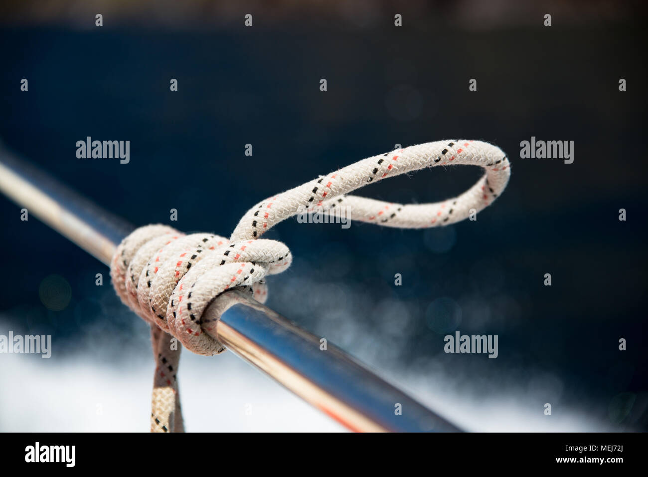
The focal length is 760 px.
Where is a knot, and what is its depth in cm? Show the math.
Location: (246, 259)
Edges: (139, 315), (496, 146)
Apparent size = √((496 - 139)² + (315 - 146)²) = 395 px
Physical size ≈ 17.5 cm
Distance = focal length × physical size / apparent size = 760 × 17.5 / 395 = 33.7 cm
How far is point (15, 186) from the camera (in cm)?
38.4
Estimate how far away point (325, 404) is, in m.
0.288
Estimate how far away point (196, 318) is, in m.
0.320
